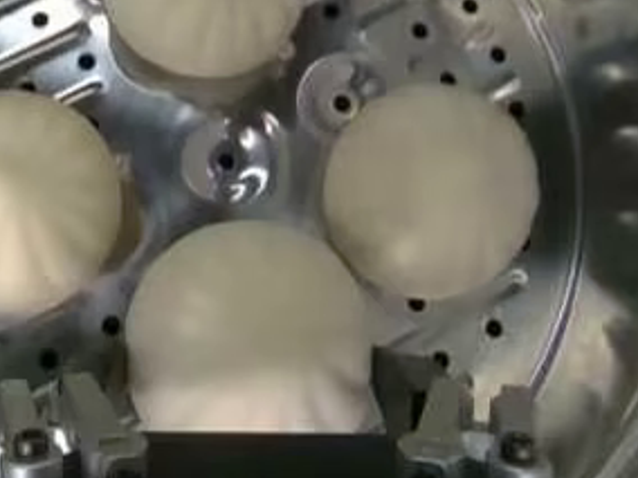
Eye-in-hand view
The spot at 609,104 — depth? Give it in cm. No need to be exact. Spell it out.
Twenty-eight centimetres.

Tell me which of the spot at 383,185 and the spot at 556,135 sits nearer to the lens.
The spot at 383,185.

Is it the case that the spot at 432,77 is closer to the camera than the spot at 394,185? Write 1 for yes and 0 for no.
0

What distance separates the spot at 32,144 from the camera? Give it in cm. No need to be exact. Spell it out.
Twenty-two centimetres.

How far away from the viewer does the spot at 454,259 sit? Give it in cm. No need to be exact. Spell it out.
Twenty-six centimetres.

